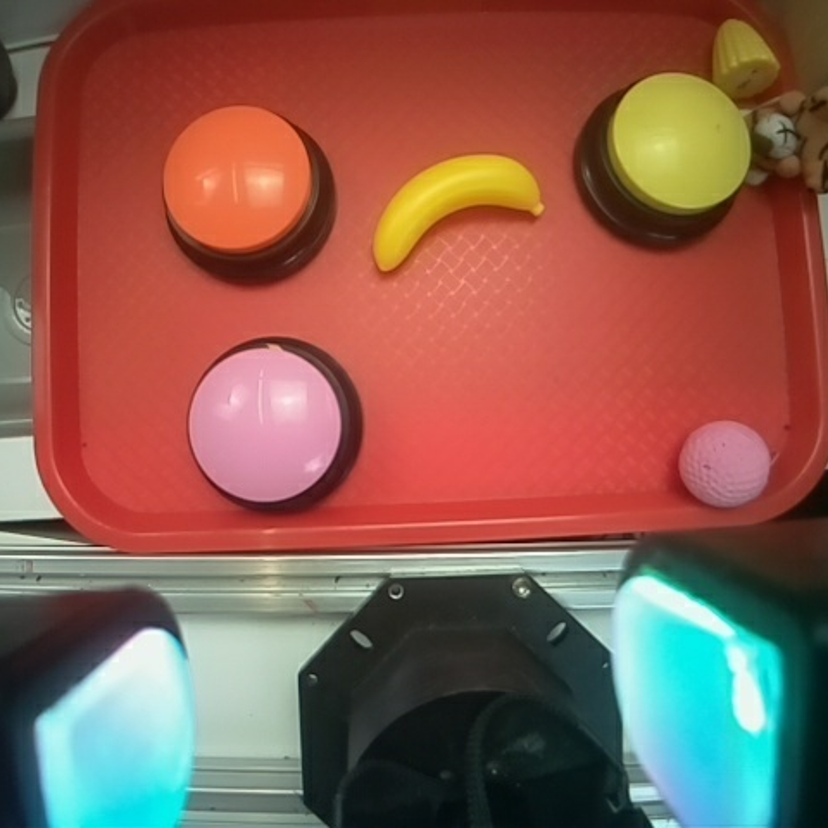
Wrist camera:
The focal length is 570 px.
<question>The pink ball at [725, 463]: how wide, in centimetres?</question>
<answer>Close to 4.1 cm.</answer>
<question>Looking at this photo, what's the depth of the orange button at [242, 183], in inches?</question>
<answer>Approximately 10.1 in.</answer>
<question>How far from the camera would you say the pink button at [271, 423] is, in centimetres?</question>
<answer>It's about 25.3 cm away.</answer>
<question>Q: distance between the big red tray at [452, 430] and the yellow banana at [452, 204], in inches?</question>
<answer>They're about 4.4 in apart.</answer>
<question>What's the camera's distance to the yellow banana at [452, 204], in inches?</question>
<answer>Approximately 11.0 in.</answer>
